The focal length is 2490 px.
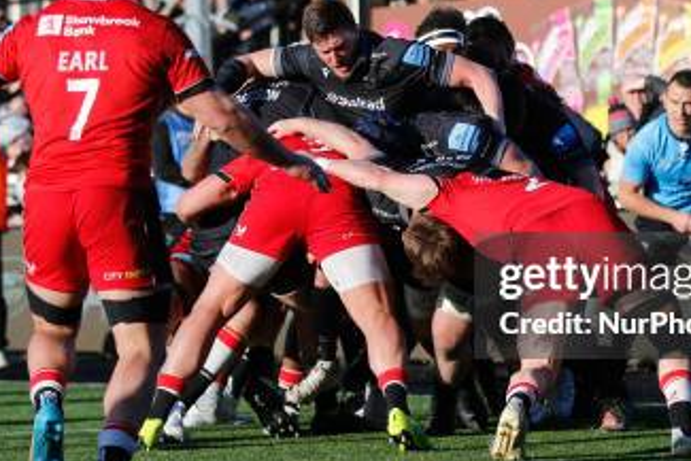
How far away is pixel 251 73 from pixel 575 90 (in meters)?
13.8

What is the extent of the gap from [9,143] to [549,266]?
1338cm

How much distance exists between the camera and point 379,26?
2844 centimetres

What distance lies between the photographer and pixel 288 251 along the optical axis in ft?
37.5

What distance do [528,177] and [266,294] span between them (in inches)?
68.2

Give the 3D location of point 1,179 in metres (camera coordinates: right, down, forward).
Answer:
(-2.80, -0.41, 20.21)

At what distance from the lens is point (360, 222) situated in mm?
11364

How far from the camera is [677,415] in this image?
437 inches

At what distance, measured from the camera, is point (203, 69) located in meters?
9.27

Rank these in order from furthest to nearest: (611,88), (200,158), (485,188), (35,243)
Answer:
1. (611,88)
2. (200,158)
3. (485,188)
4. (35,243)

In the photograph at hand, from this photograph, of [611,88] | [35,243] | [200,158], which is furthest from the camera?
[611,88]

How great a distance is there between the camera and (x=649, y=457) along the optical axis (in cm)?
1101

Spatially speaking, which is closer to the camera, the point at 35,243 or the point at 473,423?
the point at 35,243

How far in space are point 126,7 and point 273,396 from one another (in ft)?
13.1

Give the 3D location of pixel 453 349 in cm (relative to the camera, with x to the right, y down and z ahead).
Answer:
(53, 59, 1228)

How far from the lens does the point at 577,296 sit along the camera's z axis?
36.1ft

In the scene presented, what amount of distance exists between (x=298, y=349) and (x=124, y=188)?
156 inches

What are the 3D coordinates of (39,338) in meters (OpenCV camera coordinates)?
(-1.16, 0.41, 9.44)

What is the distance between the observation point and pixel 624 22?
25.4 meters

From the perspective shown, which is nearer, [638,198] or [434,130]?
[434,130]

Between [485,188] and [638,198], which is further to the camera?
[638,198]

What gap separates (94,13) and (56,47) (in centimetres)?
19

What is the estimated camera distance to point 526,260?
10920 mm
